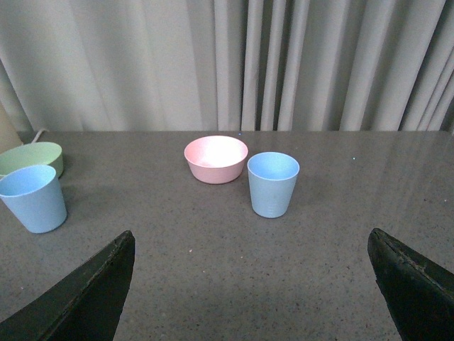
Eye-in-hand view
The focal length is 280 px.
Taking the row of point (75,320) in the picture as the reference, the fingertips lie above it.
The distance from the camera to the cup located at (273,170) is 46.0 cm.
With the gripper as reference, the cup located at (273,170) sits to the right.
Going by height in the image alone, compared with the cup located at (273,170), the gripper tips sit lower.
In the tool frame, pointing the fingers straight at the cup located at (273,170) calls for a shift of 6.6 cm right and 15.7 cm down.
